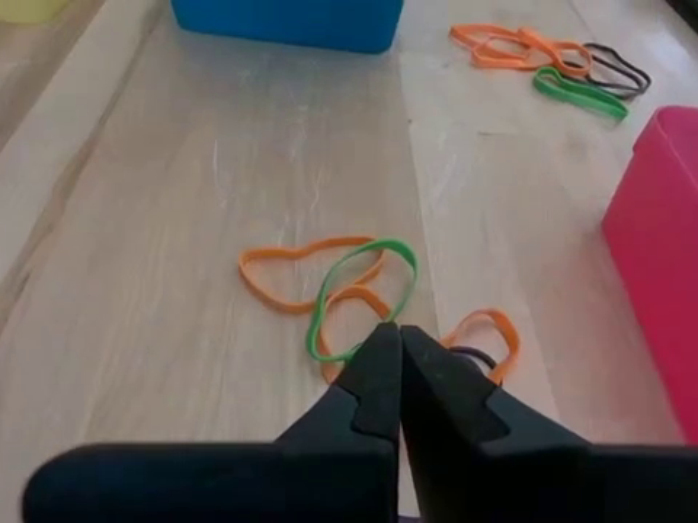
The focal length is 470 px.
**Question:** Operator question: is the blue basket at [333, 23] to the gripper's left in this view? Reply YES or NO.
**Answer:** YES

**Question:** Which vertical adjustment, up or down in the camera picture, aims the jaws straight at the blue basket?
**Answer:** up

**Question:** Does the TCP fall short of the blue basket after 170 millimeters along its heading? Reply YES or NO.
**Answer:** YES

